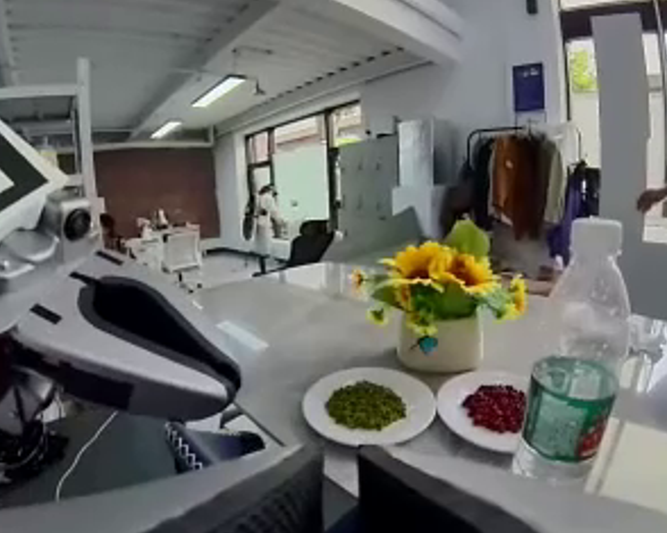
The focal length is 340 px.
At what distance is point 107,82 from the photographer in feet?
11.384

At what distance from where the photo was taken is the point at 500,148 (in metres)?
2.786

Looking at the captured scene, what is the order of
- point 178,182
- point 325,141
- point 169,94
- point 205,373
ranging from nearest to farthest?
1. point 205,373
2. point 169,94
3. point 325,141
4. point 178,182

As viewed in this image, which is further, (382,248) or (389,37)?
(382,248)

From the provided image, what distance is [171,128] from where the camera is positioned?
4.951m

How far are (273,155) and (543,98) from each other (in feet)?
13.444

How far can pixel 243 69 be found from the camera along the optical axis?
12.753 ft

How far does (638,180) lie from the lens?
1.367m

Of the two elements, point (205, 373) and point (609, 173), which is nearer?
point (205, 373)

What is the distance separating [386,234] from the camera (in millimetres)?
3644

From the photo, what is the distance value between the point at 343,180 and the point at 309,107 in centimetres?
156.4

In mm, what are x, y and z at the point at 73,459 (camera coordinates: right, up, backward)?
(-1109, -817, -1131)

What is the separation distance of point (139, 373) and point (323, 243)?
3137mm

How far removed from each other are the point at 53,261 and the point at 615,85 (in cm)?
219.7

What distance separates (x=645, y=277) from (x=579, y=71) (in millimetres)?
2481

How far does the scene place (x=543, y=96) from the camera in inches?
108.30

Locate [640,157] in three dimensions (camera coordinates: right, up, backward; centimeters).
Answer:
(153.5, 55.4, -133.5)

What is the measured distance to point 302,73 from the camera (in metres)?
4.347

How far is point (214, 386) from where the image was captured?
14.8 centimetres

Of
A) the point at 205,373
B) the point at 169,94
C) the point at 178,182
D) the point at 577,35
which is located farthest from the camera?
the point at 178,182

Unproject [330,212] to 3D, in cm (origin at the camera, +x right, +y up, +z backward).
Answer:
(-5.2, 83.9, -521.1)

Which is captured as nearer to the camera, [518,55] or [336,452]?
[336,452]

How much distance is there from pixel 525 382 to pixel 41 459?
5.470 ft
